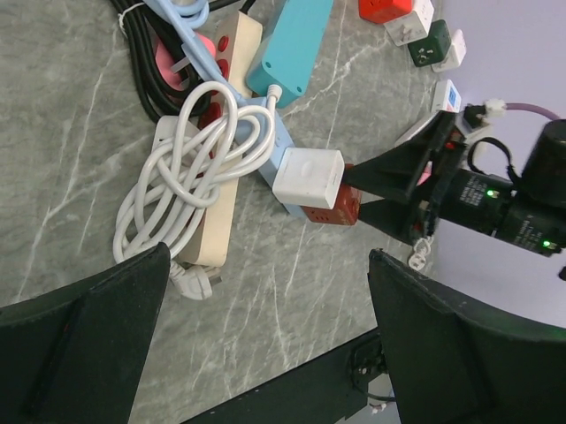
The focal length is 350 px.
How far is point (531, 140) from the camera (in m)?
0.688
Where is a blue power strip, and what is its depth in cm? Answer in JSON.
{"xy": [286, 56], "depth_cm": 31.8}
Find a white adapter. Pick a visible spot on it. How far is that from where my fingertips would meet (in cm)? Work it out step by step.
Where the fingertips would meet: pixel (267, 255), depth ≈ 14.9 cm
White adapter: pixel (309, 174), depth ≈ 33.2 cm
Forward = object depth - fingertip depth = 33.2 - 14.9 = 18.3 cm
Right of the fingertips ≈ 3.3 cm
Down from the fingertips ≈ -5.6 cm
Straight-line distance = √(forward² + right² + down²) = √(18.3² + 3.3² + (-5.6)²) = 19.4 cm
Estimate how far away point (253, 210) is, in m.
0.409
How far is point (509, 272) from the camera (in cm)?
72.5
